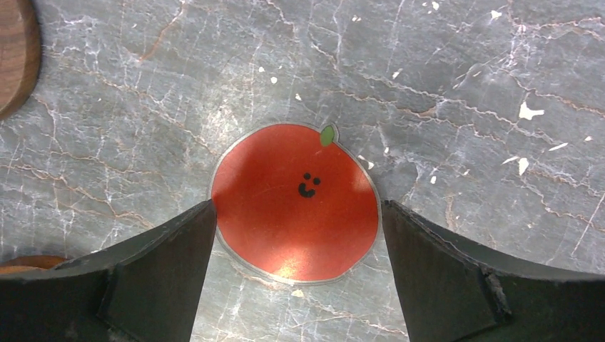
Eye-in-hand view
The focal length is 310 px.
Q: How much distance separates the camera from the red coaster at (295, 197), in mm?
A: Somewhere near 149 mm.
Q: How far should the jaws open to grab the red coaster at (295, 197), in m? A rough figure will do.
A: 0.08 m wide.
